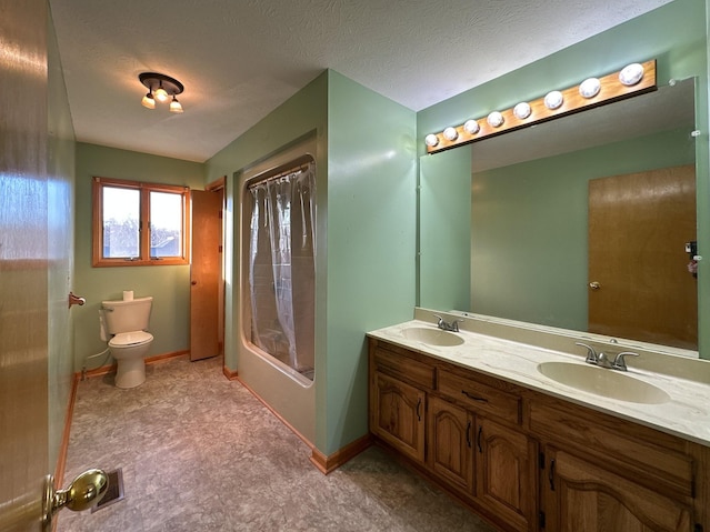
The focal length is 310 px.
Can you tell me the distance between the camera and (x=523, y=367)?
1.51 m

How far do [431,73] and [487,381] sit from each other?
183cm

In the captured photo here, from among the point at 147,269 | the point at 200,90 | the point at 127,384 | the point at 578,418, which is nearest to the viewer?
the point at 578,418

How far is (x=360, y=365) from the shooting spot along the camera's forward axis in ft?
6.87

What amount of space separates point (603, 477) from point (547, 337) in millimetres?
742

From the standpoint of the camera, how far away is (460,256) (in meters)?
2.31

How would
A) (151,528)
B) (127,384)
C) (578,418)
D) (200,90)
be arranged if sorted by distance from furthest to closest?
(127,384) → (200,90) → (151,528) → (578,418)

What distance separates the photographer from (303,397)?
2.17 m

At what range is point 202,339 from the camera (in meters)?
3.72

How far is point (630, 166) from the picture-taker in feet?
5.05

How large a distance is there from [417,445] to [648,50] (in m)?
2.36

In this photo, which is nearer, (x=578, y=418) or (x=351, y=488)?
(x=578, y=418)

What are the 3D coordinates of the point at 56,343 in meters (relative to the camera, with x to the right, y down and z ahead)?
(-1.55, 0.40, 1.59)

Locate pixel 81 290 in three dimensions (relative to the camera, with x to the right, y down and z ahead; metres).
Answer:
(-2.82, 0.25, 3.16)

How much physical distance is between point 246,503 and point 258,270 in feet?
5.95

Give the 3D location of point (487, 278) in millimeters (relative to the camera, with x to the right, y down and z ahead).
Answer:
(923, 84, 2138)

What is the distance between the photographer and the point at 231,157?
3.12 metres

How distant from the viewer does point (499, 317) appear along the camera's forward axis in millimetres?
2067

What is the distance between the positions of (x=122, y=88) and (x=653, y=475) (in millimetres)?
3420

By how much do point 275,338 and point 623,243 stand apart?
2538 millimetres

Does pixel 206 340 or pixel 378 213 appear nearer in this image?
pixel 378 213

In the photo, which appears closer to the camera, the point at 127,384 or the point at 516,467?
the point at 516,467

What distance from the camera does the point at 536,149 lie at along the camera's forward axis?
1888 millimetres
